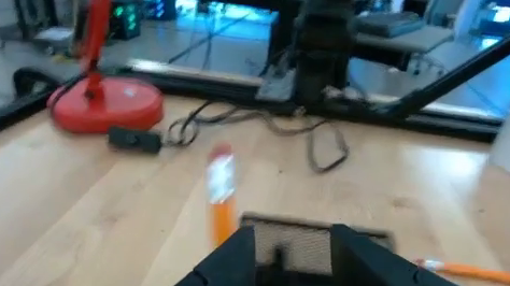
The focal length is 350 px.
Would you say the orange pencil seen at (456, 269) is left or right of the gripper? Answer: Right
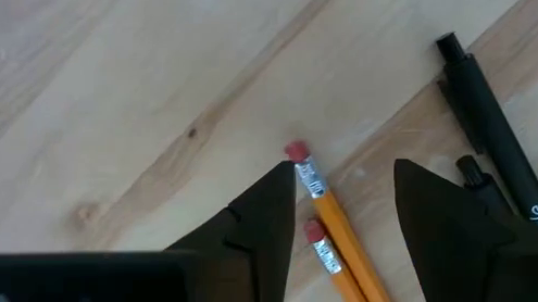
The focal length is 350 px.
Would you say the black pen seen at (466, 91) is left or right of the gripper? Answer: Right
